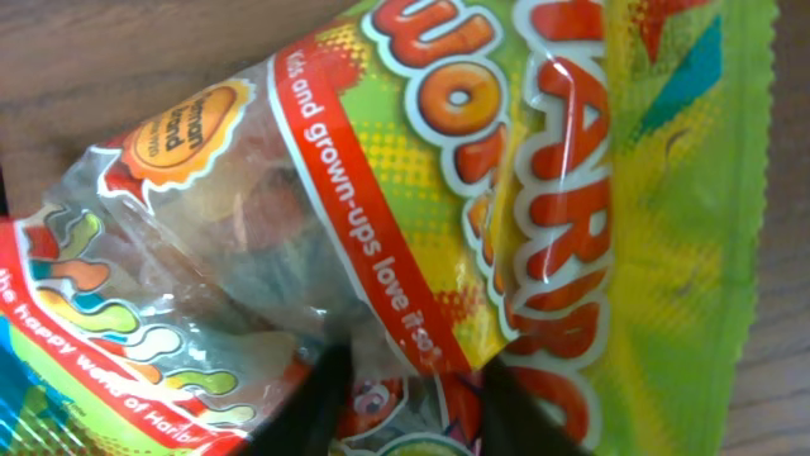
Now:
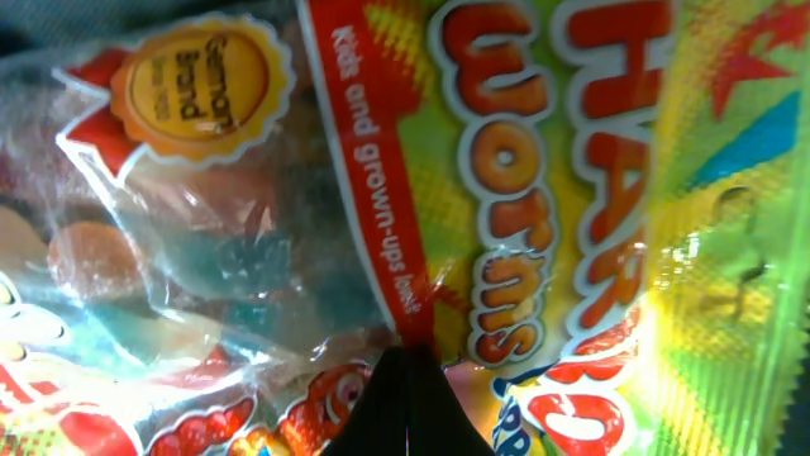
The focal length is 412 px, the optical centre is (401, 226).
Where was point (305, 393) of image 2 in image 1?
out of view
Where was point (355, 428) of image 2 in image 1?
on the gripper
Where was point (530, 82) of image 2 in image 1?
moved
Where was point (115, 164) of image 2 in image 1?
moved
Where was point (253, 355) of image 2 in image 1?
out of view
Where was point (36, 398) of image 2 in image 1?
out of view
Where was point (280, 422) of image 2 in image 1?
out of view
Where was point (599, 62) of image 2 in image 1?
out of view
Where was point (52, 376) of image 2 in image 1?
out of view
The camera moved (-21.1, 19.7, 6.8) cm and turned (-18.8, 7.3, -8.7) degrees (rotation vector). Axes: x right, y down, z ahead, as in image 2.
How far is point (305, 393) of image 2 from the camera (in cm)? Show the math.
Match in image 1: out of view, so can't triangulate
Estimated depth ~ 9.6 cm
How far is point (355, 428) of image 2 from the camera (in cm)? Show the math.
Match in image 1: it moves with the camera, so can't triangulate
Estimated depth ~ 6.2 cm
